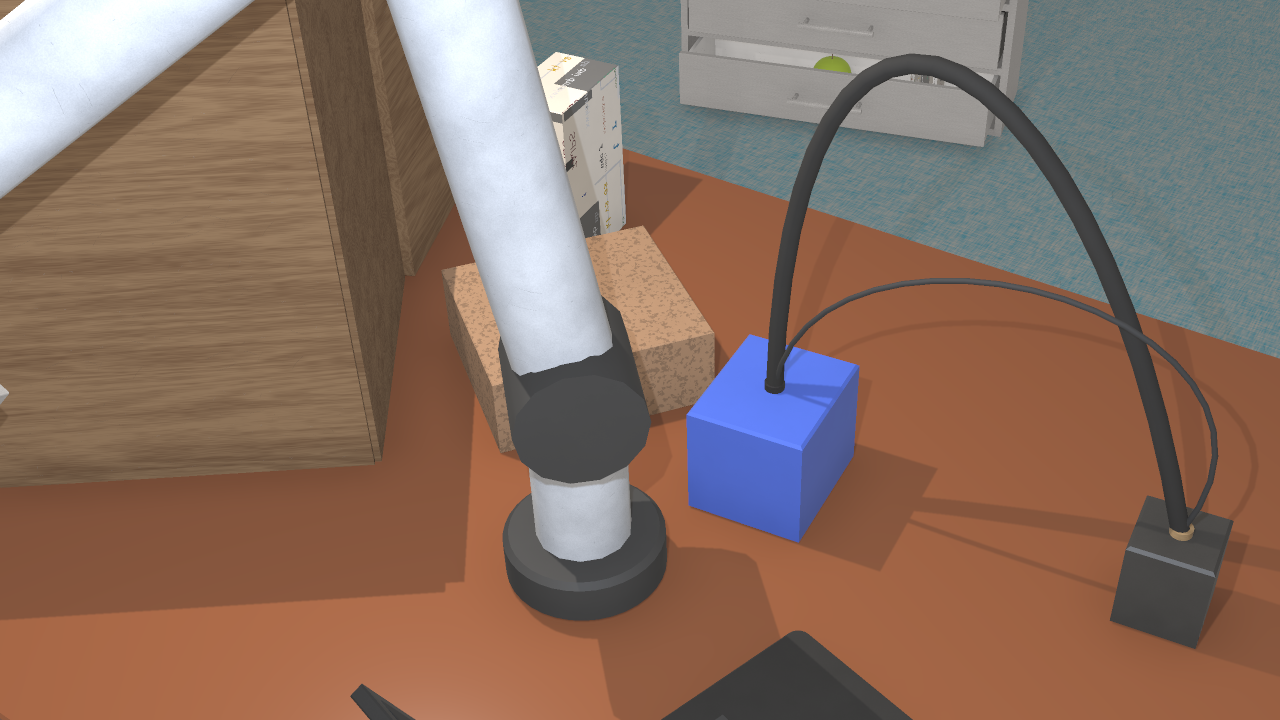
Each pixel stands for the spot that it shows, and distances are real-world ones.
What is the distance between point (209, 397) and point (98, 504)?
0.388 ft

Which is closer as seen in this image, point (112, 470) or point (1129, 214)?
point (112, 470)

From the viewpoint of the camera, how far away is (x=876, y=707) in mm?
897

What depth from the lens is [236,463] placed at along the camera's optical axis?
1.097 metres

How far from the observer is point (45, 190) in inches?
37.46

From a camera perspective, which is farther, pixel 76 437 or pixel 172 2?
pixel 76 437

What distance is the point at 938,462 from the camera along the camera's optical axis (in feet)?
3.558

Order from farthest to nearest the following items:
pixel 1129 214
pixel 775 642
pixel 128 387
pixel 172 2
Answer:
pixel 1129 214 → pixel 128 387 → pixel 775 642 → pixel 172 2

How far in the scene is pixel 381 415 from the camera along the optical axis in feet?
3.671

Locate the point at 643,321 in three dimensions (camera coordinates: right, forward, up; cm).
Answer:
(0.3, 112.4, 2.9)

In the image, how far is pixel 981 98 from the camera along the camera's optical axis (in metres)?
0.834

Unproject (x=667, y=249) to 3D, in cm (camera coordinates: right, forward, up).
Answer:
(2.4, 131.6, 9.6)

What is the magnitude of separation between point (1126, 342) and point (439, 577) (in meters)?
0.466

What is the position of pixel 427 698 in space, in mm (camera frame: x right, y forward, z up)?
(-131, 931, -209)

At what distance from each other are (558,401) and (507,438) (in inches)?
9.48

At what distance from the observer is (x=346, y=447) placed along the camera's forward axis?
3.588 feet

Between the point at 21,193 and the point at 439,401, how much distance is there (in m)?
0.344

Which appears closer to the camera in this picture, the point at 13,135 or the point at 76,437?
the point at 13,135

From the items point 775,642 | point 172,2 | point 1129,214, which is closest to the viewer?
point 172,2

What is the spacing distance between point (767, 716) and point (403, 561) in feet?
0.919

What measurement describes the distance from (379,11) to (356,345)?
0.921 ft

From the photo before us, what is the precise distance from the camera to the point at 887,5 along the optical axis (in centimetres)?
269.4

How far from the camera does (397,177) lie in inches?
48.54
